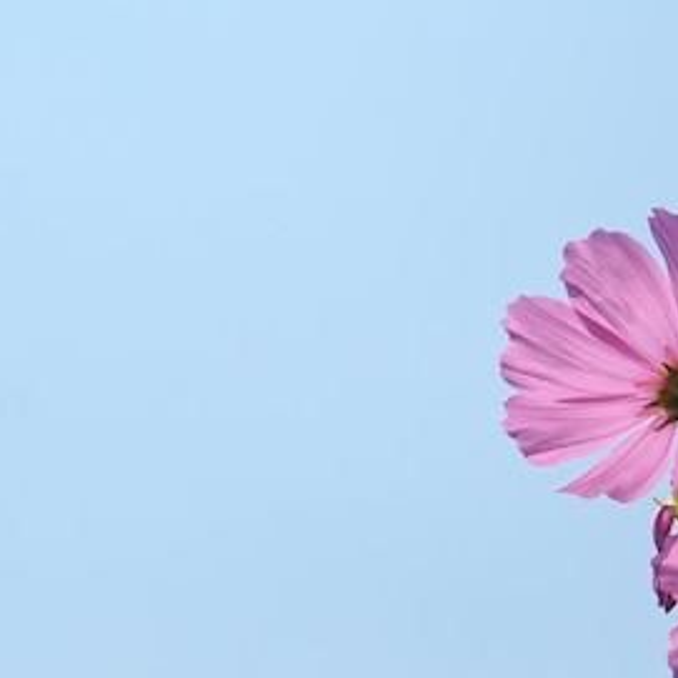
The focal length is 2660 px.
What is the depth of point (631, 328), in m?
0.642
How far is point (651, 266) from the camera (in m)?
0.637
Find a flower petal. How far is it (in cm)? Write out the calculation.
Location: (566, 354)
Opposite edges: (504, 326), (649, 396)
Apparent size = sqrt((649 - 504)**2 + (396 - 326)**2) = 161 px
Physical size ~ 3.9 cm
Depth = focal length * physical size / apparent size = 2660 * 3.9 / 161 = 64.4 cm
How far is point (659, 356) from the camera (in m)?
0.644
